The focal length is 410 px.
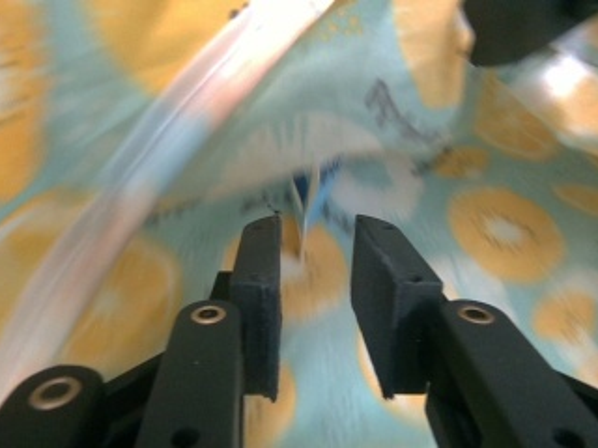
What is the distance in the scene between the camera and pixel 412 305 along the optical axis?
7.8 cm

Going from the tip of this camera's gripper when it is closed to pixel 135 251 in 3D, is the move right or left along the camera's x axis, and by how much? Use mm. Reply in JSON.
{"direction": "left", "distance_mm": 66}

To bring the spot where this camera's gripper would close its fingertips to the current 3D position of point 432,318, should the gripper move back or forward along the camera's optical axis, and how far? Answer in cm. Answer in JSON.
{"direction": "back", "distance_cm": 3.8}

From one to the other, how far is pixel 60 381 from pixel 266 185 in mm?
122

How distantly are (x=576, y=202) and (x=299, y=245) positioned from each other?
128 mm

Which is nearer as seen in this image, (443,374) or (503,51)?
(443,374)

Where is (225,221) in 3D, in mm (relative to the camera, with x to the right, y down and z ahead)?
(-30, -1, 162)

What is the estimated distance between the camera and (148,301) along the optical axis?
144 millimetres

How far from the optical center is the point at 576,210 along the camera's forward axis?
185 mm

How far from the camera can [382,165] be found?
0.184 metres

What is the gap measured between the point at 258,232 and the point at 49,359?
0.077 meters

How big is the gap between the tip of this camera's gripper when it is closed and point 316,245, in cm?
4.7

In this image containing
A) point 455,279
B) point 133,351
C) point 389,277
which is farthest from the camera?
point 455,279

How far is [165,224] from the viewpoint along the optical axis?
0.518ft

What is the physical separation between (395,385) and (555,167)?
16.3 centimetres

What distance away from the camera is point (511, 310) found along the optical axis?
0.158 metres

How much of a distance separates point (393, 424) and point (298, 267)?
0.062m

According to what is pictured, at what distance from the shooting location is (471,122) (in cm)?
20.0

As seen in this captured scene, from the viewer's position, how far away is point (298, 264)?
15.6cm

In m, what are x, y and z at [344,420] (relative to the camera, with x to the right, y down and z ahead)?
(0.015, 0.064, 0.132)

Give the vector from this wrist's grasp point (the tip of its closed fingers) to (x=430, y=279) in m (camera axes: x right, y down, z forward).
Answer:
(0.021, 0.003, -0.036)

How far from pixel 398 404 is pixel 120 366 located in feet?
0.298

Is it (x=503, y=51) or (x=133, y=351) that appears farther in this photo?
(x=133, y=351)

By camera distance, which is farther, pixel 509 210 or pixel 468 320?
pixel 509 210

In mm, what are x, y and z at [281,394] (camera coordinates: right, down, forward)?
(-6, 57, 134)

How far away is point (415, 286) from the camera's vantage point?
7.7 centimetres

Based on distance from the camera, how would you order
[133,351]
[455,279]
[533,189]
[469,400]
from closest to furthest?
[469,400]
[133,351]
[455,279]
[533,189]
